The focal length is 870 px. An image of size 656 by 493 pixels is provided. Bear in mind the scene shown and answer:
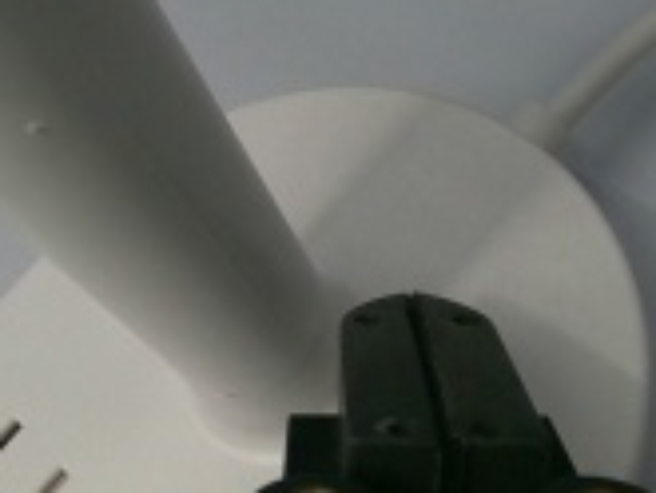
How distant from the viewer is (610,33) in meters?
0.172

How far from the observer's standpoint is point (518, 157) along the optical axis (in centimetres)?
13.1

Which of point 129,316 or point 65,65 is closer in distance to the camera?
point 65,65

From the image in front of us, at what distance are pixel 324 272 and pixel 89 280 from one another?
49 mm

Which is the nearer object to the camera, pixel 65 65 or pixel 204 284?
pixel 65 65

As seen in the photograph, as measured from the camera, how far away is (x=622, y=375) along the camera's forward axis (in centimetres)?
11.0

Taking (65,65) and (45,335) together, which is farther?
(45,335)

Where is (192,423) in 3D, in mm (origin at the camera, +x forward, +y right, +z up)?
(122, -19, -25)

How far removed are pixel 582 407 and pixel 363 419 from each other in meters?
0.044

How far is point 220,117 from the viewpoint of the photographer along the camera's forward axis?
0.081 m

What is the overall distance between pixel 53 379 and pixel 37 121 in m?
0.078

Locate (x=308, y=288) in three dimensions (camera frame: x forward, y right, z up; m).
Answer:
(0.089, -0.002, -0.004)

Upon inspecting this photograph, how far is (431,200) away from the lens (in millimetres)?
129

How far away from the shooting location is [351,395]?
8.0 cm

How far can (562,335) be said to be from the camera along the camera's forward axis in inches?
4.52

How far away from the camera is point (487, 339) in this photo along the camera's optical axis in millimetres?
91

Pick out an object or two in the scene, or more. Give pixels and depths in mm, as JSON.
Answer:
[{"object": "stem", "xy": [77, 141], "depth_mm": 67}]
